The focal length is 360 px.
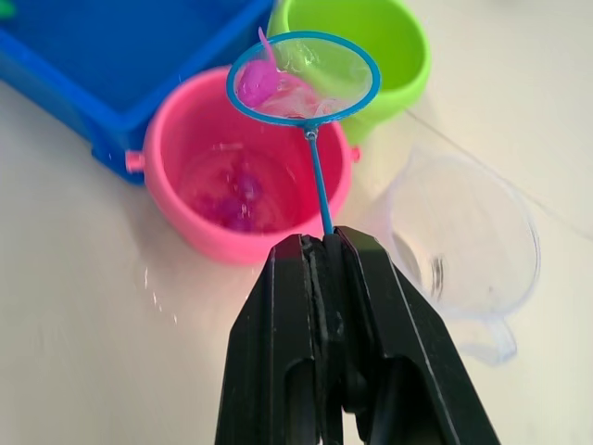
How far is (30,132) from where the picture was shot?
0.833 ft

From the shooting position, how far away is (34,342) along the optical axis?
215 millimetres

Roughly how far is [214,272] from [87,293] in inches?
3.18

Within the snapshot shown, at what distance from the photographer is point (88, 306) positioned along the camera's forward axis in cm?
22.8

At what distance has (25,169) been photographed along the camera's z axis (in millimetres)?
246

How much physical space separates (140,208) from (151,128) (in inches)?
3.20

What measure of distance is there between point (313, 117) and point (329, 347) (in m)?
0.14

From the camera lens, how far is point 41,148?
25.2 cm

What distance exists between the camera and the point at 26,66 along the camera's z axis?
0.20 metres

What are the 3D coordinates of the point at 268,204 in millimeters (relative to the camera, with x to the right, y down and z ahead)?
(-20, -10, 258)

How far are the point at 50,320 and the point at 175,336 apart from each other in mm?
76

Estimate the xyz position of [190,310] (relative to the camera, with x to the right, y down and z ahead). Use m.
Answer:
(-0.071, 0.061, 0.242)

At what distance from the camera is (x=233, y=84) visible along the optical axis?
7.23 inches

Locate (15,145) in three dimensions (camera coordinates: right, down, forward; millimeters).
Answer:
(-195, -51, 249)

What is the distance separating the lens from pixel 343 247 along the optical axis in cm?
7.9

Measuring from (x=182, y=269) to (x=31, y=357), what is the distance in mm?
99

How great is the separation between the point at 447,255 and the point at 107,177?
10.32 inches

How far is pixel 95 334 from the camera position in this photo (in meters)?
0.22

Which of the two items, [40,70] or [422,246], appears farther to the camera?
[422,246]

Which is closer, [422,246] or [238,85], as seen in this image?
[238,85]
